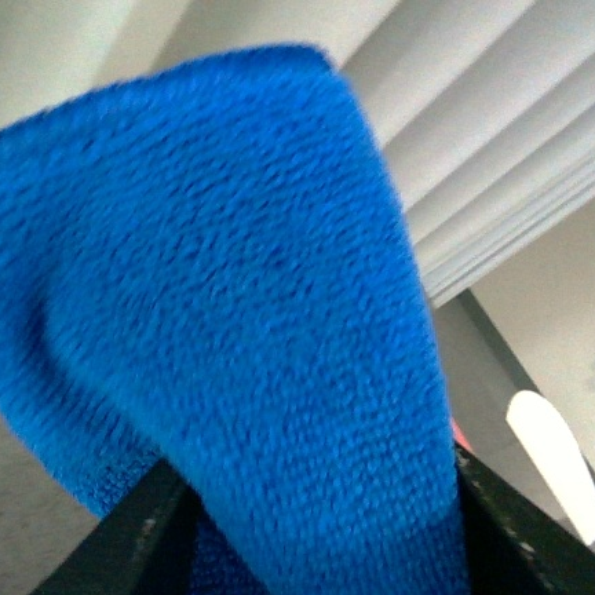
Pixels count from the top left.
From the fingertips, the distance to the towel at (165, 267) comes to 5 centimetres.
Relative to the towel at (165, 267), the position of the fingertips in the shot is lower.
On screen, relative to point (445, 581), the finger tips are higher.
